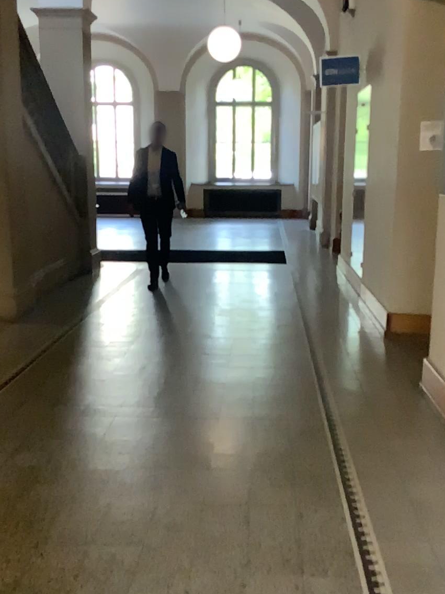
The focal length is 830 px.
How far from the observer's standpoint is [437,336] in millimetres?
4949

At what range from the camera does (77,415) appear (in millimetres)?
4790

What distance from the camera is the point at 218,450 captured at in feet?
13.9

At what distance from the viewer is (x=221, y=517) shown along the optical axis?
3.43 m

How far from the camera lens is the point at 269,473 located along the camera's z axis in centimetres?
392

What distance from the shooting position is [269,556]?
10.1 feet

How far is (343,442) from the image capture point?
439cm

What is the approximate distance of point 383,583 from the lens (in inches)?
113

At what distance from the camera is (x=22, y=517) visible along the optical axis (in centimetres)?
341
